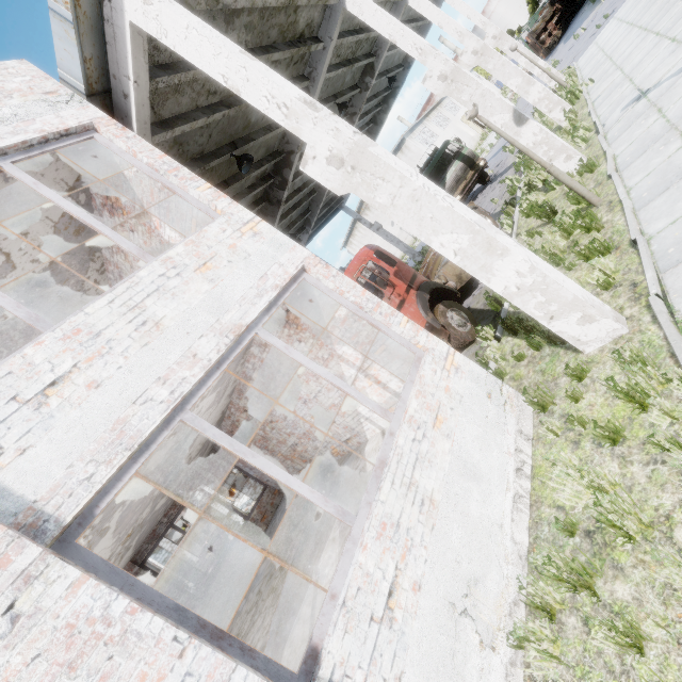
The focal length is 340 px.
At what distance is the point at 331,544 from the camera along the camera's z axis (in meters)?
5.87

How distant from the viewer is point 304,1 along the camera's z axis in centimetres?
755

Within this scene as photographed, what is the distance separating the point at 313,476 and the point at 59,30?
407 inches

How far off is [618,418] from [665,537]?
1351 millimetres

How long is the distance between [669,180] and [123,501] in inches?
390

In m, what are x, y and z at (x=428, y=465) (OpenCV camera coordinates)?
(1.02, 1.45, 3.97)

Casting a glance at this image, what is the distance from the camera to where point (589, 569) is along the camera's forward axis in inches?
121

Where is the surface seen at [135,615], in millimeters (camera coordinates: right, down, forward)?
(-1355, 1812, 2252)

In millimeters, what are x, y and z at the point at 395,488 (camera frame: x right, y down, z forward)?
(589, 1584, 3660)

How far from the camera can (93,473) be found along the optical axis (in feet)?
8.89

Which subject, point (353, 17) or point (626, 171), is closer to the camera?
point (626, 171)

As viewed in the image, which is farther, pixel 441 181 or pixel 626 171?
pixel 441 181

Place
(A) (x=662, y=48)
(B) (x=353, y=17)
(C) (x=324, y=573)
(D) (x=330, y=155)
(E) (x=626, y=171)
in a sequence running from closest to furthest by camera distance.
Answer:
1. (D) (x=330, y=155)
2. (C) (x=324, y=573)
3. (E) (x=626, y=171)
4. (A) (x=662, y=48)
5. (B) (x=353, y=17)

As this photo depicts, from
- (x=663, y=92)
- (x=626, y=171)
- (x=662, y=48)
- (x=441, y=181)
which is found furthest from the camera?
(x=441, y=181)

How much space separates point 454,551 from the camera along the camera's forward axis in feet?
11.6

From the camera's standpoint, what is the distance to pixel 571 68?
1708cm

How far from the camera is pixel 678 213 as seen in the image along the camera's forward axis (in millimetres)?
4934

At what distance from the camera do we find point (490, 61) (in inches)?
507

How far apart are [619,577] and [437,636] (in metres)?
1.67

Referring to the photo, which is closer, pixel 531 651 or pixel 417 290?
pixel 531 651

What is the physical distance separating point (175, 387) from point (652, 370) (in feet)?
15.9

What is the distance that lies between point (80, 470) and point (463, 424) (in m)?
4.09

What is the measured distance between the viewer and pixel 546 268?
4488 millimetres
